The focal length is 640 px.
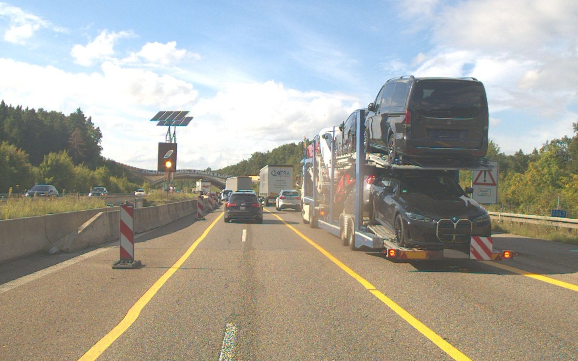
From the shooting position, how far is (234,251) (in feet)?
52.5

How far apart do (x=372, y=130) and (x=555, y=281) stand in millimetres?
6493

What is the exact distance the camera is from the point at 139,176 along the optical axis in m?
12.7

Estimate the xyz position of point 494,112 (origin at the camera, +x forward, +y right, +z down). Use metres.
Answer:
(13.18, 4.17, -1.32)

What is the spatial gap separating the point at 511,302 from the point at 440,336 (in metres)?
2.68

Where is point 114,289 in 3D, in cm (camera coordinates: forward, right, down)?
(979, -269, 161)

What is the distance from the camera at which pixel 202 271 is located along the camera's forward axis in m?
12.1

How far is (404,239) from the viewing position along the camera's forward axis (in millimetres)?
13153

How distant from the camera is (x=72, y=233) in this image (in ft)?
53.4

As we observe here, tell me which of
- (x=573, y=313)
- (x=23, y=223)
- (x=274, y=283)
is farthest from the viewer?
(x=23, y=223)

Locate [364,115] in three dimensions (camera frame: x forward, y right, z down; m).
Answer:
(15.85, 1.85, -1.51)

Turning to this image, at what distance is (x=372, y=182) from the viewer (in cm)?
1744

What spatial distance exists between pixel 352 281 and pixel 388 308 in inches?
97.9

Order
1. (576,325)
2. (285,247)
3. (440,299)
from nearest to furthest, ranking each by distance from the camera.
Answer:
(576,325) → (440,299) → (285,247)

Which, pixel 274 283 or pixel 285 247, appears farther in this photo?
pixel 285 247

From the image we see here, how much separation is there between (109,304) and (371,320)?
3467 mm

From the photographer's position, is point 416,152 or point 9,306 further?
point 416,152

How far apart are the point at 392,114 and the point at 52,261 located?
27.9 feet

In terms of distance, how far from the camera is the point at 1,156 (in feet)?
224

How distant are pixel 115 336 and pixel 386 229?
9855 mm

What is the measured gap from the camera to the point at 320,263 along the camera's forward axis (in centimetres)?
1361

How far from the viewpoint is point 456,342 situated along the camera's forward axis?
21.9 feet

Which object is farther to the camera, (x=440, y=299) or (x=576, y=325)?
(x=440, y=299)
